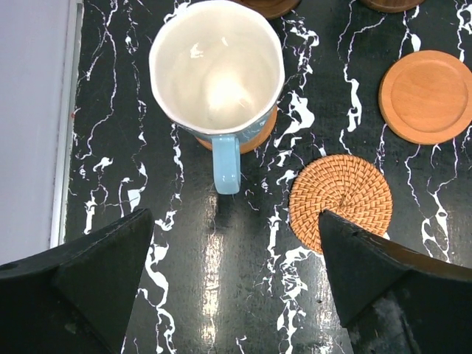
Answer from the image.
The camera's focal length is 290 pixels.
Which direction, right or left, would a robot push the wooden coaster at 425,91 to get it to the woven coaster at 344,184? Left
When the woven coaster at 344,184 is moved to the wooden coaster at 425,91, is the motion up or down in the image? Up
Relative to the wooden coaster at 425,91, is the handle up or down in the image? Down
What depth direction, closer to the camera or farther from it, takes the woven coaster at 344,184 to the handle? Closer
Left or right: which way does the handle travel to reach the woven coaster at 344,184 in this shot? Right
